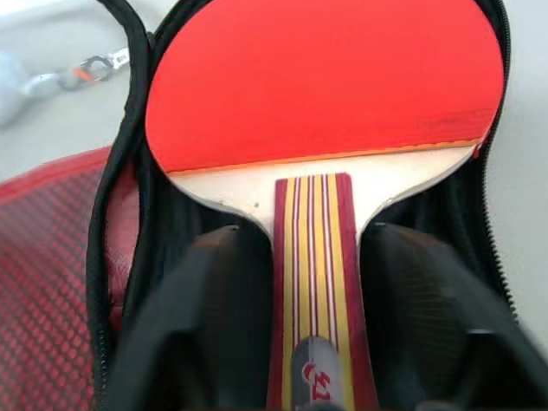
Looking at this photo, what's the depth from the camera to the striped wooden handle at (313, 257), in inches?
3.6 in
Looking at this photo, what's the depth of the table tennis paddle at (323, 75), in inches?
5.1 in
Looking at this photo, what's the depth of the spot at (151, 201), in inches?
5.1 in
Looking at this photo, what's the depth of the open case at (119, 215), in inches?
5.1 in
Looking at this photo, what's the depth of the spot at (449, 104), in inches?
4.5 in
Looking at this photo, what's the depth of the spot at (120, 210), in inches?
5.1 in
